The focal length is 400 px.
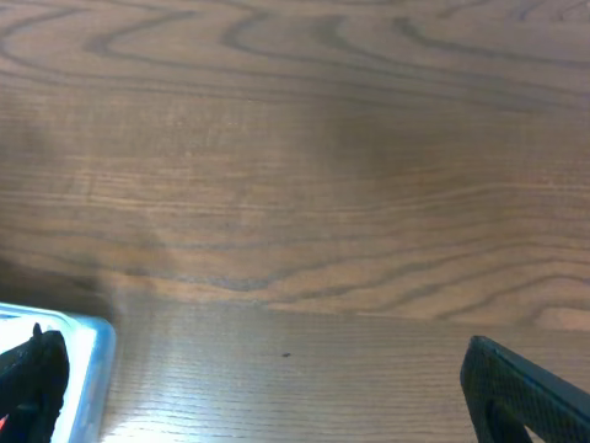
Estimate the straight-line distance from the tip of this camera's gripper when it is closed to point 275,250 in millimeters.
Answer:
250

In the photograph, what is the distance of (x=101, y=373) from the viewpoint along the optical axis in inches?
12.24

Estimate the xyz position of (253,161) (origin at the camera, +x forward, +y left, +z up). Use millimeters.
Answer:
(360, 38, 54)

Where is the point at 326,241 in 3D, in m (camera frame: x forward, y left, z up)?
(0.347, -0.026, -0.017)

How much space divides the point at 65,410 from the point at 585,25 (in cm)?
56.0

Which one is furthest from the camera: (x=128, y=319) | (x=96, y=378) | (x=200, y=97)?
(x=200, y=97)

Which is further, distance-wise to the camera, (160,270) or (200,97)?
(200,97)

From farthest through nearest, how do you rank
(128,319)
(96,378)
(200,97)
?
(200,97), (128,319), (96,378)

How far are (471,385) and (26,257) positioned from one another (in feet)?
1.217

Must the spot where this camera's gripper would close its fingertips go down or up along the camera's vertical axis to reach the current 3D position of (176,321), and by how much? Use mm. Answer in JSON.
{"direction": "down", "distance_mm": 50}

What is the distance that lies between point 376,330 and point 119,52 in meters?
0.353

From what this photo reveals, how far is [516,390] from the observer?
0.079m

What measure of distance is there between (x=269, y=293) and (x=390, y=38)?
0.266 m

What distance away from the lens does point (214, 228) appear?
347 millimetres

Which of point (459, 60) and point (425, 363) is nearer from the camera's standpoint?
point (425, 363)

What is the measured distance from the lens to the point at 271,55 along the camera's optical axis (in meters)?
0.382

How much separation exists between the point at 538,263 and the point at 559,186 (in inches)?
2.84

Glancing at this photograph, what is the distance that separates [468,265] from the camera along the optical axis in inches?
13.60

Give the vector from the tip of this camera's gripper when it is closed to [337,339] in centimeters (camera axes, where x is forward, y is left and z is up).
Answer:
(23.6, -4.2, -6.2)

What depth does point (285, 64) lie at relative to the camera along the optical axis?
1.246 ft

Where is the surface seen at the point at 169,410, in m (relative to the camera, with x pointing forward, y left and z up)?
(0.316, 0.102, -0.153)

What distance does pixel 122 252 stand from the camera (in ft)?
1.118

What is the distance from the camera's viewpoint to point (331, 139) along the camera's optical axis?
36.6 centimetres

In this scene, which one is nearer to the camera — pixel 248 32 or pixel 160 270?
pixel 160 270

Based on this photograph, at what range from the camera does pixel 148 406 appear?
31.6cm

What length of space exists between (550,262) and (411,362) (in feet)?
0.472

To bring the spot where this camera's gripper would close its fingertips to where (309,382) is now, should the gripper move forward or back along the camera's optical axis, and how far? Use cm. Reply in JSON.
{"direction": "forward", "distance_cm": 22.9}
